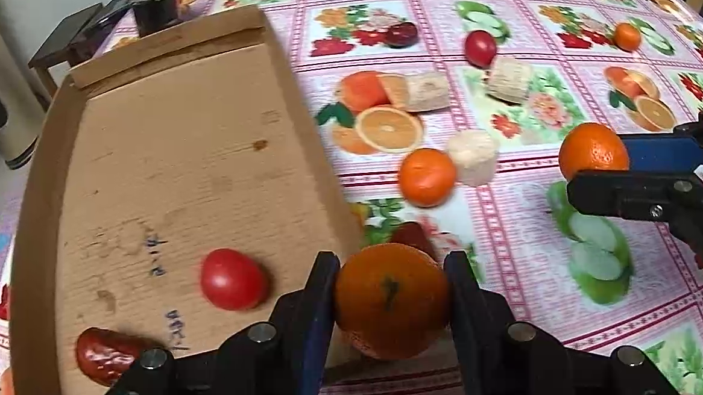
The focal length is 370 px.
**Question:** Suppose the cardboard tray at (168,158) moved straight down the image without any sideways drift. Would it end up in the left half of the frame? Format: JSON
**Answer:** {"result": "yes"}

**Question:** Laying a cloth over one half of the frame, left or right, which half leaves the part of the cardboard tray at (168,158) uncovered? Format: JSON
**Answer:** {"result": "right"}

